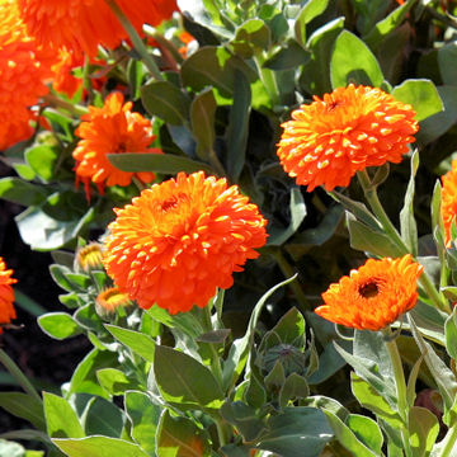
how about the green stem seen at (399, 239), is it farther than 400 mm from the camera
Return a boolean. true
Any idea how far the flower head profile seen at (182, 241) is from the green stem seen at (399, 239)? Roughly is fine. 108 mm
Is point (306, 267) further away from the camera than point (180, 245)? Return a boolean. true
